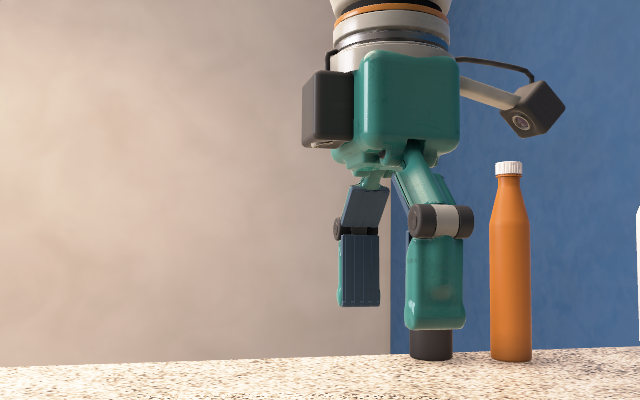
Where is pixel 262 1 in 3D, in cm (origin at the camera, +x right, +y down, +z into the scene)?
(-25.1, -86.7, 267.1)

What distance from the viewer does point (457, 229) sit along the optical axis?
0.266 m

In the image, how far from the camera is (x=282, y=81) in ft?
8.750

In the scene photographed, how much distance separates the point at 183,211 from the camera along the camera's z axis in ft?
8.263

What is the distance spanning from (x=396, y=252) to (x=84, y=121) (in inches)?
54.67

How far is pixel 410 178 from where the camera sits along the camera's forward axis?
11.37 inches

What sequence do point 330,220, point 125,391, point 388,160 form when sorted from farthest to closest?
point 330,220, point 125,391, point 388,160

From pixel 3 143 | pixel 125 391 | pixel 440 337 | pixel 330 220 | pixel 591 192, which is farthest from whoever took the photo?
pixel 330 220

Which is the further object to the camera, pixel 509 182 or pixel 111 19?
pixel 111 19

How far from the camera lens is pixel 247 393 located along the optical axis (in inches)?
23.53

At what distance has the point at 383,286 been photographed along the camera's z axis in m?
2.714

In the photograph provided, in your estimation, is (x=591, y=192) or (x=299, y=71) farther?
(x=299, y=71)

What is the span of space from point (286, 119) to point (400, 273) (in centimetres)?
82.2

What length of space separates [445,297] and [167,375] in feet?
1.606

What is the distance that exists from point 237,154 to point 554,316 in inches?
58.45

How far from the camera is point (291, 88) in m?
2.675

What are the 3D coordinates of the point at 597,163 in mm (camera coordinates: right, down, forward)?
(646, -85, 1425)

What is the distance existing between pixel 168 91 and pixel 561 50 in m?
1.583

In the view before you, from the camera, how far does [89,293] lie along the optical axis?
240.4cm

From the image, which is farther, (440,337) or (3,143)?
(3,143)

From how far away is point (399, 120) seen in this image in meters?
0.297

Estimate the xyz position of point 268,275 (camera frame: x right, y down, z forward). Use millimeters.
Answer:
(-218, 319, 2588)

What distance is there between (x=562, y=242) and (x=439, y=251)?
139.3 centimetres
